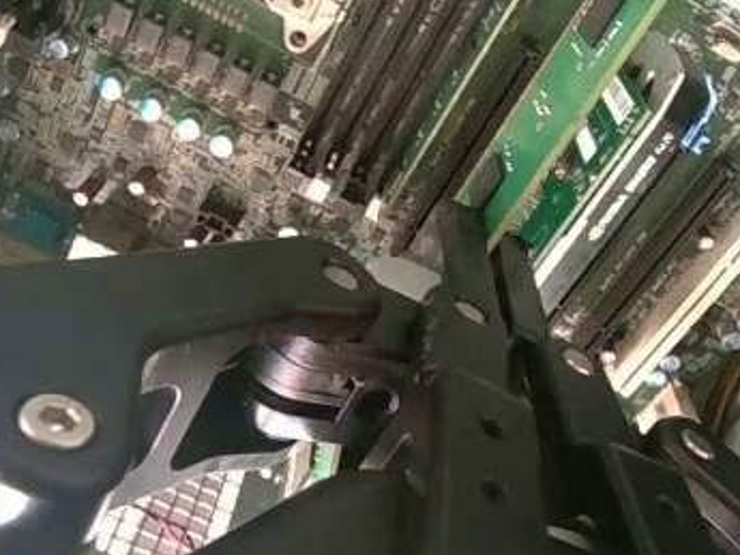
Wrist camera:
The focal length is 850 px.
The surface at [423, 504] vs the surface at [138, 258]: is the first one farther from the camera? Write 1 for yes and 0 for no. 0
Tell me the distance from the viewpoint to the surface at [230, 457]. roughly 10.8 centimeters
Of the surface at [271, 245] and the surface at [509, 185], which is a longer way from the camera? the surface at [509, 185]
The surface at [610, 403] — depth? roughly 12.3 centimeters
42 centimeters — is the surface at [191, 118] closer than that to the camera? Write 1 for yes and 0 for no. 1
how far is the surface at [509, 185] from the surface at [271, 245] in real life roughly 6.8 centimeters
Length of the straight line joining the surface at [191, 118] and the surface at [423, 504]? roughly 23.7 centimeters
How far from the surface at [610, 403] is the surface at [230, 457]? roughly 5.5 centimeters
